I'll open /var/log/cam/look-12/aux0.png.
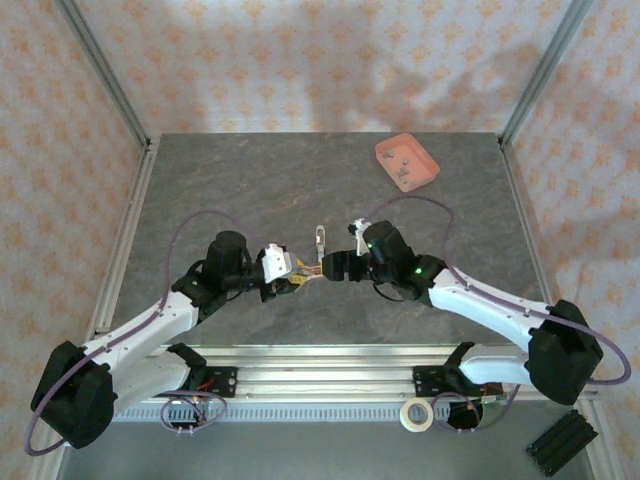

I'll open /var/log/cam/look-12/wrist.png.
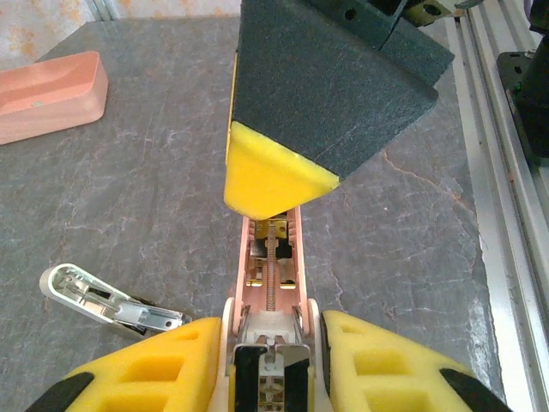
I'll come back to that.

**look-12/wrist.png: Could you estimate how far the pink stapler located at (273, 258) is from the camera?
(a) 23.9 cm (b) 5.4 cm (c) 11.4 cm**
c

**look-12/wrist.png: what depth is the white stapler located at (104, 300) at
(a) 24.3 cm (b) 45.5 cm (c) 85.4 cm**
a

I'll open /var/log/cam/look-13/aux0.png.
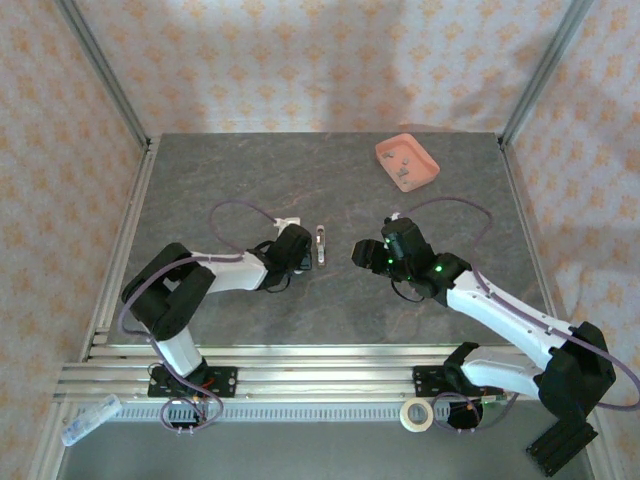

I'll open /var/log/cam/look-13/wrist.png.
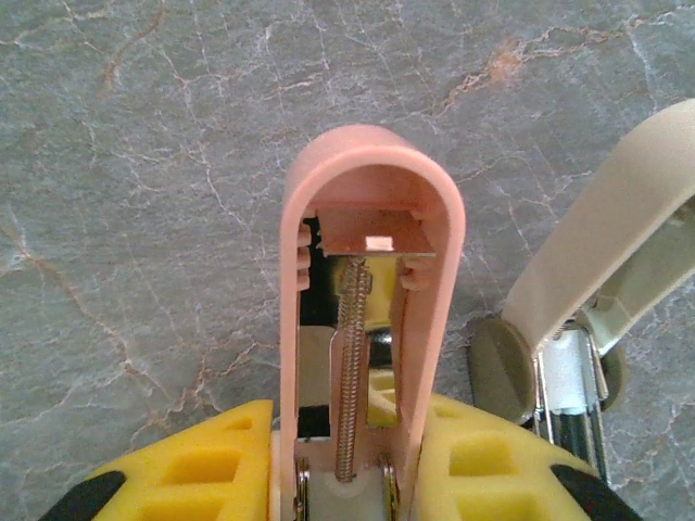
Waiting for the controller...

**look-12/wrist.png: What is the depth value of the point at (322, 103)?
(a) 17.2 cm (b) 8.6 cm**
b

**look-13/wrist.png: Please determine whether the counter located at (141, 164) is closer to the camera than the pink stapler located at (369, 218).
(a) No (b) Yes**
a

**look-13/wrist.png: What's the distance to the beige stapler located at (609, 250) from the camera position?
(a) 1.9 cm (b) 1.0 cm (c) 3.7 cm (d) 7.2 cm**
d

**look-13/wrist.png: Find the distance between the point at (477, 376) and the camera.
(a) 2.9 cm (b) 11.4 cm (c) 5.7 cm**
b

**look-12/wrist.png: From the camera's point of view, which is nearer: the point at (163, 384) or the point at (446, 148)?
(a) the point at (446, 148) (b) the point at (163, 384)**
b

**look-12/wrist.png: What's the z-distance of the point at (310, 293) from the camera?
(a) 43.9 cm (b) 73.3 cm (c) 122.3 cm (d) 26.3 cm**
d

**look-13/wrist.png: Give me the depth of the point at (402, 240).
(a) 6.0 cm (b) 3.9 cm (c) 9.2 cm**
a

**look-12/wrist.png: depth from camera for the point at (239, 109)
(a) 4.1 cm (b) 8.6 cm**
b

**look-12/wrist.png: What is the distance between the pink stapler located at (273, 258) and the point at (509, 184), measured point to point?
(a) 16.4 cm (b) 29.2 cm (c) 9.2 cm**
b

